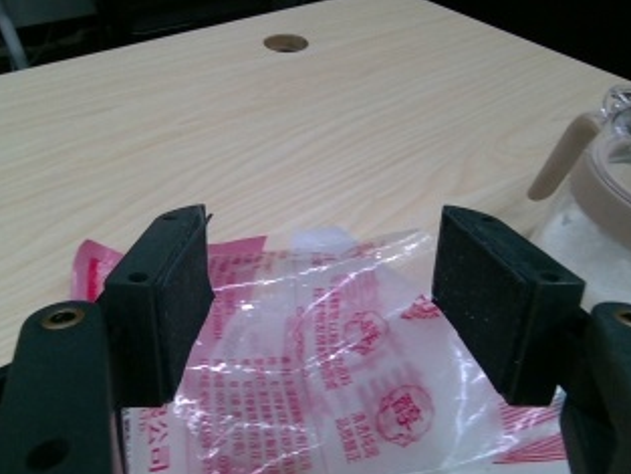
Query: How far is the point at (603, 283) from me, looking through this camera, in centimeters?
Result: Around 19.6 centimeters.
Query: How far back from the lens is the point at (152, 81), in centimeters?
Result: Roughly 40.2 centimeters from the viewpoint.
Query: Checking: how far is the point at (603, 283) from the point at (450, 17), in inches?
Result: roughly 19.0 inches
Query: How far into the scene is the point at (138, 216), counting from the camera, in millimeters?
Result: I'd say 279 millimeters.
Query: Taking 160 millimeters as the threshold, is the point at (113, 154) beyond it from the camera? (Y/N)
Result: Y
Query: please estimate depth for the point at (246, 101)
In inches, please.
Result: That's 15.3 inches.
